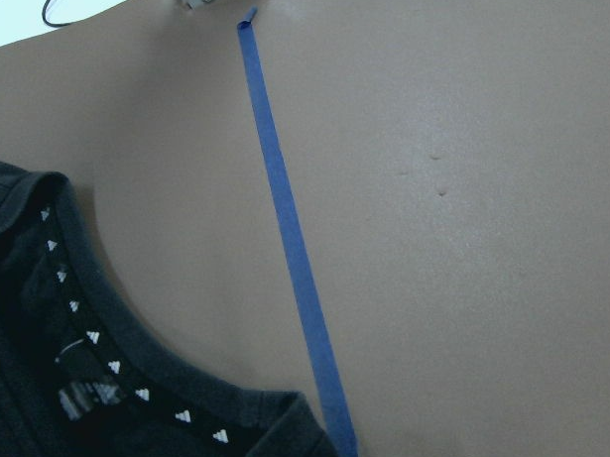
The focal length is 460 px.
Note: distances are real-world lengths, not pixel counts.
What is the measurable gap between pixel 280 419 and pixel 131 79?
8.98 inches

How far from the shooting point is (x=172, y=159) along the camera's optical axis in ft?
0.836

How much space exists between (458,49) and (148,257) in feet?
0.674

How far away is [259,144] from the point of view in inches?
9.86

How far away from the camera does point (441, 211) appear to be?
0.702 ft

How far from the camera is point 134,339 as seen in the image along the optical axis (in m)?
0.202

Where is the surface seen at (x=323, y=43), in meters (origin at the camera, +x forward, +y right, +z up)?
(0.280, 0.011, 0.113)

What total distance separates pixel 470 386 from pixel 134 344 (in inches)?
5.53

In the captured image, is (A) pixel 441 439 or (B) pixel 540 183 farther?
(B) pixel 540 183

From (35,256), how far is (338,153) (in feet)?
0.539

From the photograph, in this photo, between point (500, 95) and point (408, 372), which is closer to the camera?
point (408, 372)

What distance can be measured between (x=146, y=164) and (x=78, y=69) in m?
0.103

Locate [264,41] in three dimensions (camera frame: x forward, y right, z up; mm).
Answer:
(289, -26, 118)

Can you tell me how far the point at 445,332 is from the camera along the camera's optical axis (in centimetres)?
18.6

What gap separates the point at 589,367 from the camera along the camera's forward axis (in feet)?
0.559

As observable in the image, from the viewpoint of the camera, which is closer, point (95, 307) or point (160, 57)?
point (95, 307)

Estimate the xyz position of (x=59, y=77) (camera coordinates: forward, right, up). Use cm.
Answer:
(30.2, -16.2, 9.9)

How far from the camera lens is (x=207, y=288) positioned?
21.4cm

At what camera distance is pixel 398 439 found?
0.170 meters

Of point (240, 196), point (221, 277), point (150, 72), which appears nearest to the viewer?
point (221, 277)

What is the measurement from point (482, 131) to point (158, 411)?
0.655 feet

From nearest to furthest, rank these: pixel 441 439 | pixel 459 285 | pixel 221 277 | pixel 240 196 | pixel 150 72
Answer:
pixel 441 439
pixel 459 285
pixel 221 277
pixel 240 196
pixel 150 72

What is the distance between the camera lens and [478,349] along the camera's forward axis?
0.594ft
